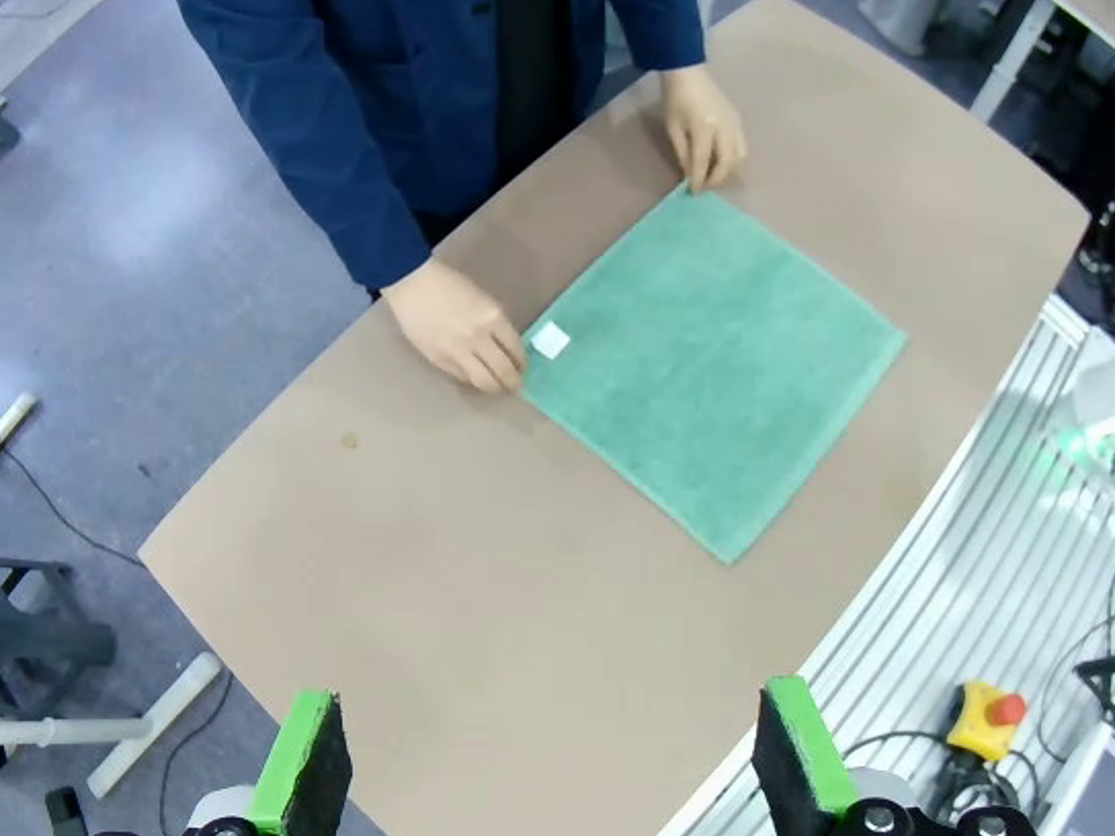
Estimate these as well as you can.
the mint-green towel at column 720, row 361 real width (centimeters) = 32.7
